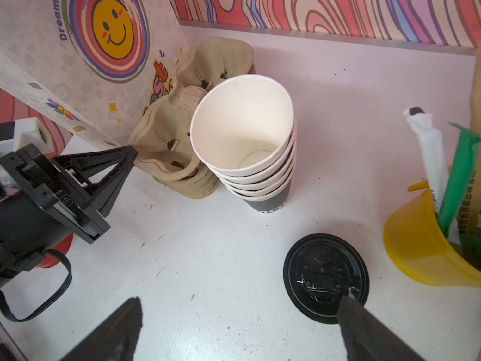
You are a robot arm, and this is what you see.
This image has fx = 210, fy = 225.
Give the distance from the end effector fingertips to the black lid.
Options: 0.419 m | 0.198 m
0.198 m
